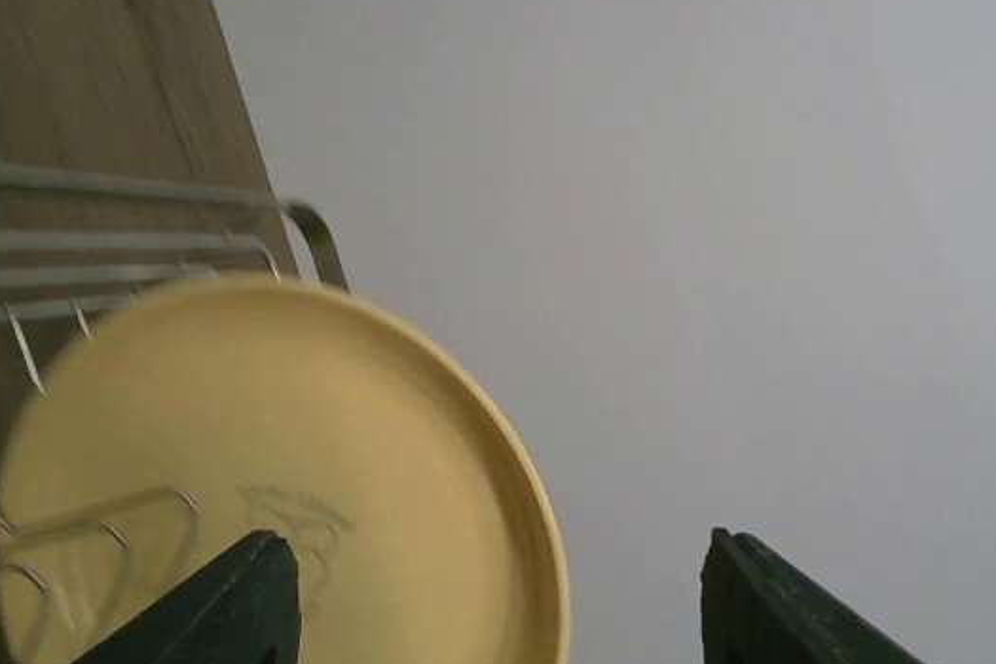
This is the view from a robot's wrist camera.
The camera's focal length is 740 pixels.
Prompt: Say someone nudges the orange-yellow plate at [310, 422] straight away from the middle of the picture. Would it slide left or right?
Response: Left

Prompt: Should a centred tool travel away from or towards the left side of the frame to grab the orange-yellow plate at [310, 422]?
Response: Towards

